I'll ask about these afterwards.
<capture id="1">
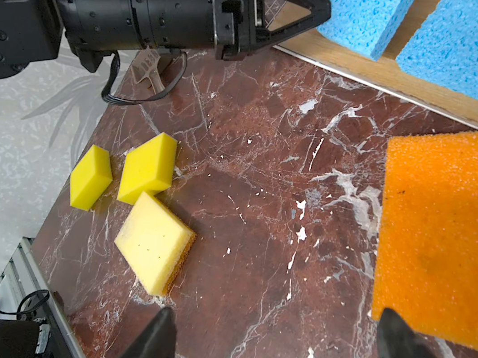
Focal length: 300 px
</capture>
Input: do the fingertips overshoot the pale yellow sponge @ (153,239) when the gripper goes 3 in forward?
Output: No.
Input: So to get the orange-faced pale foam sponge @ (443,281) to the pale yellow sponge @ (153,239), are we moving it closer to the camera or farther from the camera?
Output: farther
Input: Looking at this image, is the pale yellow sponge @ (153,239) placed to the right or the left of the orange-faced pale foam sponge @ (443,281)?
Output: left
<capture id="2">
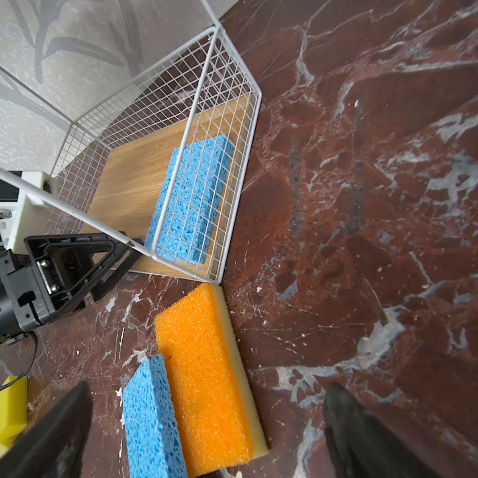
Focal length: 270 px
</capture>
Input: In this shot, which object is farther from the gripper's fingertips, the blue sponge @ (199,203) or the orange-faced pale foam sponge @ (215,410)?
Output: blue sponge
